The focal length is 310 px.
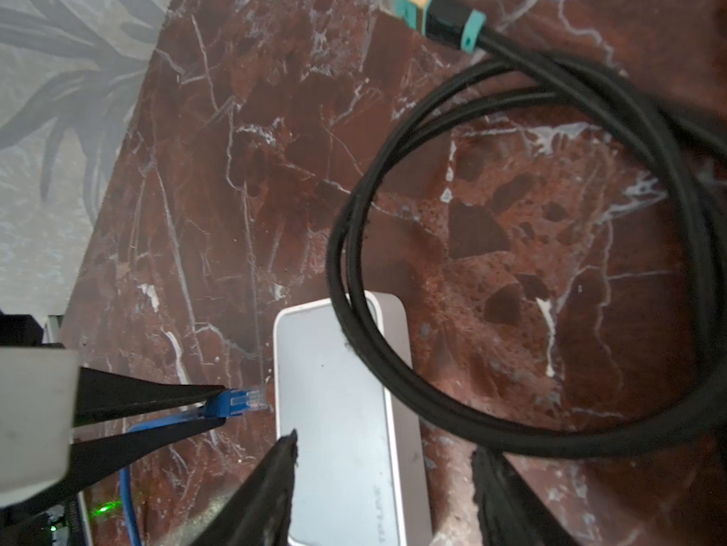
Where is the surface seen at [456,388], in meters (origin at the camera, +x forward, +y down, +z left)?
(0.130, 0.046, -0.040)

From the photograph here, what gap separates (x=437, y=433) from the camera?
132mm

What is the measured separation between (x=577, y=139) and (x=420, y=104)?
6.3 centimetres

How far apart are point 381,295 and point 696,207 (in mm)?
107

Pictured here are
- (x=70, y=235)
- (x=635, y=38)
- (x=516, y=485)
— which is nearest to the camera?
(x=516, y=485)

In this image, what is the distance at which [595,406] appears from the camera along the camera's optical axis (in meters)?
0.101

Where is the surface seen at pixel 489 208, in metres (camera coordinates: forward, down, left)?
(0.130, -0.026, -0.055)

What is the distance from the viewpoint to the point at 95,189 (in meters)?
0.476

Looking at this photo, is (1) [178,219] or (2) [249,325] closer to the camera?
(2) [249,325]

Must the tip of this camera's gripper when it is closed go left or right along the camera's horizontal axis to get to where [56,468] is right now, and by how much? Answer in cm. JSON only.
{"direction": "left", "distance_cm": 7.7}

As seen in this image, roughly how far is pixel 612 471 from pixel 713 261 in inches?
2.68

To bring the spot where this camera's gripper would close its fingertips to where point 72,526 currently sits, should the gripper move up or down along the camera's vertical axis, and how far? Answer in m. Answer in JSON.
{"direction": "down", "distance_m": 0.201}

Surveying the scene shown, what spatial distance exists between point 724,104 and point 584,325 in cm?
7.7

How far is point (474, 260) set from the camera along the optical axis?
131 mm

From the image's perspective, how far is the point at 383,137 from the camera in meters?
0.168

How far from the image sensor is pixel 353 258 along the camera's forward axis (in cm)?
12.1

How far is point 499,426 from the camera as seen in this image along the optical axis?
0.086m

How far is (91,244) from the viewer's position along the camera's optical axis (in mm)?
442

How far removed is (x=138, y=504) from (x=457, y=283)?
336 mm

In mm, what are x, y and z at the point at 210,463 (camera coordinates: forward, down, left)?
(225, 127, 109)

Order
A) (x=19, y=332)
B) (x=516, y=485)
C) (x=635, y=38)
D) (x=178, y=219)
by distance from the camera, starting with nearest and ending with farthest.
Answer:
1. (x=516, y=485)
2. (x=635, y=38)
3. (x=19, y=332)
4. (x=178, y=219)

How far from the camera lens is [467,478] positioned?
0.123m

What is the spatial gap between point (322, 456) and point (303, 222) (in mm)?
123

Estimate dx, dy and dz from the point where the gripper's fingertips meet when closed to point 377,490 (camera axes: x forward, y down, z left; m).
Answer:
(0.028, 0.030, -0.002)

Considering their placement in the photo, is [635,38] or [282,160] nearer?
[635,38]

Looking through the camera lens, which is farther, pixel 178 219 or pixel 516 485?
pixel 178 219

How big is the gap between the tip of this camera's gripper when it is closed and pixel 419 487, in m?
0.050
